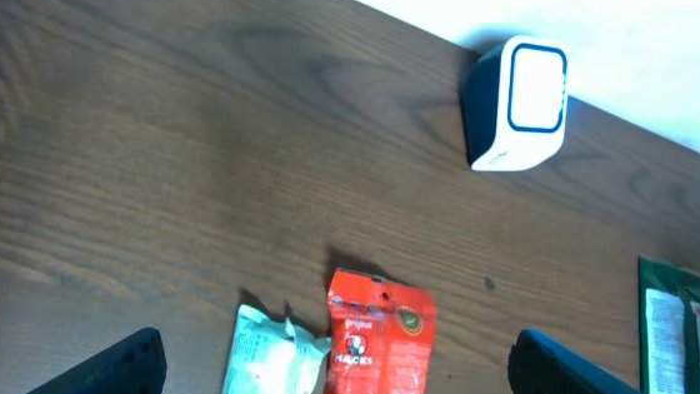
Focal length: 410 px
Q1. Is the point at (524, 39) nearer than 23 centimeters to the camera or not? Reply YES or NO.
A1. NO.

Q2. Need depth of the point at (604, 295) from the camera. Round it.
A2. 49 centimeters.

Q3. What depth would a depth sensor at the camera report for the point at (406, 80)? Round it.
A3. 45 centimeters.

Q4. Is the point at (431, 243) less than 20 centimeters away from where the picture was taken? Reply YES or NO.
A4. NO.

